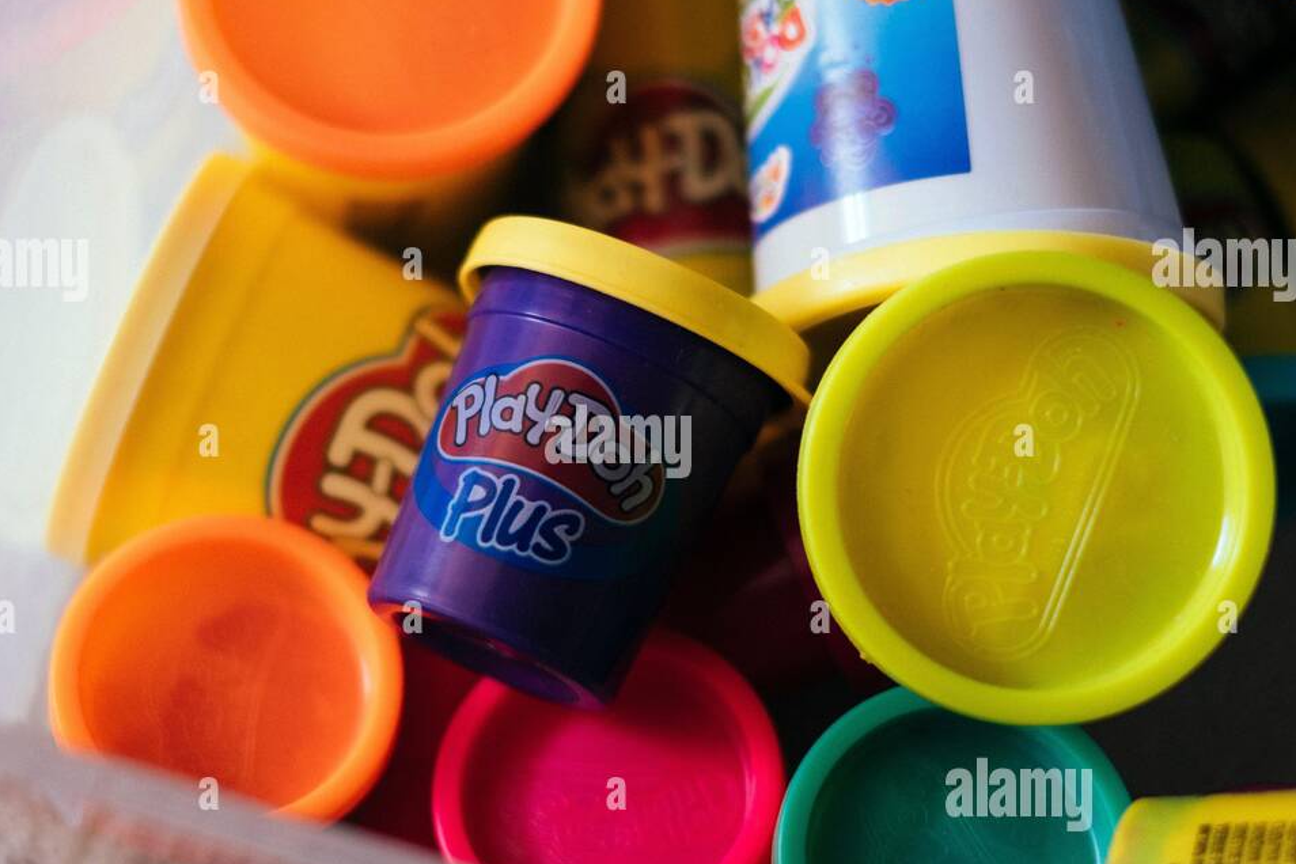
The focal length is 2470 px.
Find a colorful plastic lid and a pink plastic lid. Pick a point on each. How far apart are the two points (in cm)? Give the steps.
Colorful plastic lid: pixel (1037, 489), depth ≈ 37.5 cm
Pink plastic lid: pixel (618, 788), depth ≈ 40.1 cm
Offset in the image plane ≈ 8.0 cm
Depth offset = 40.1 - 37.5 = 2.6 cm
Distance = sqrt(offset in the image plane^2 + depth offset^2) = sqrt(8.0^2 + 2.6^2) = 8.4 cm
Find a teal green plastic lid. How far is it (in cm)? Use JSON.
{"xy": [948, 855], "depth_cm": 39.1}
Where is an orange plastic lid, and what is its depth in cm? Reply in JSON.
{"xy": [231, 664], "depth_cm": 39.7}
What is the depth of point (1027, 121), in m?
0.374
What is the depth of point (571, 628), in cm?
37.1
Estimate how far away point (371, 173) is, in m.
0.396
